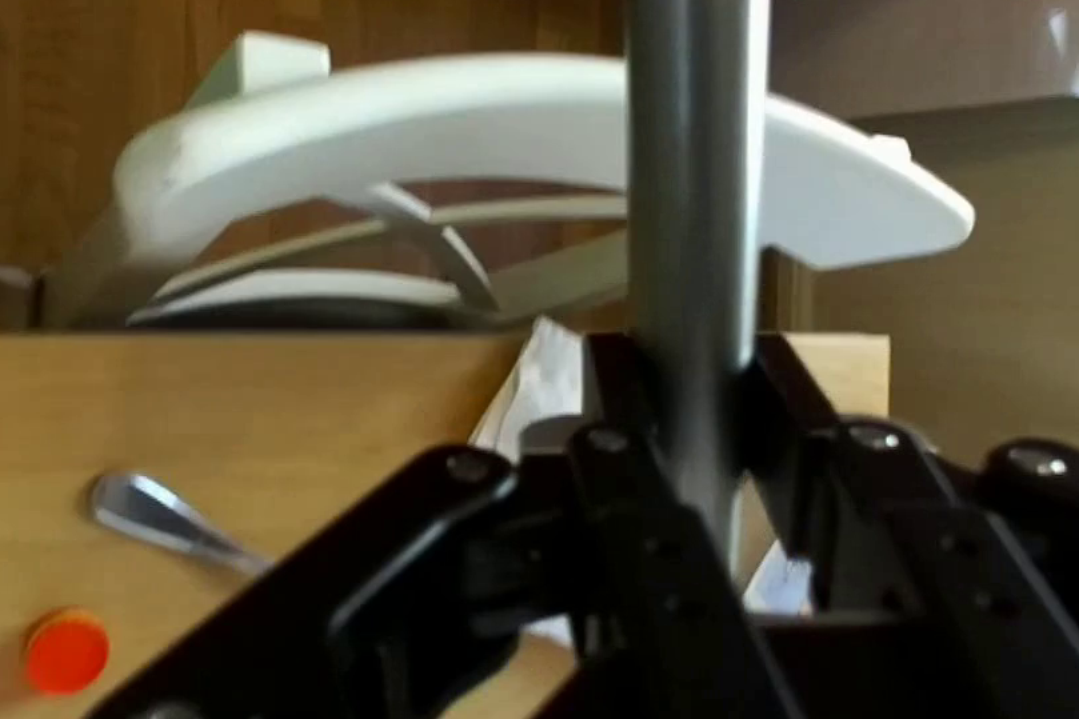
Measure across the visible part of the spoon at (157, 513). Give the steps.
Physical size ≈ 7.4 cm
Endpoints: (92, 488), (240, 545)
Apparent size = √((240 - 92)² + (545 - 488)²) = 159 px
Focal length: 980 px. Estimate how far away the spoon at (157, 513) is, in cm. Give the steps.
Depth = focal length × physical size / apparent size = 980 × 7.4 / 159 = 45.6 cm
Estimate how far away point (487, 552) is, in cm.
11.6
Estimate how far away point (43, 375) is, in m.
0.422
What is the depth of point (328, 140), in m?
0.320
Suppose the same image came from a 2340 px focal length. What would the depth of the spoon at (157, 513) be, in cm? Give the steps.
Depth = focal length × physical size / apparent size = 2340 × 7.4 / 159 = 108.9 cm
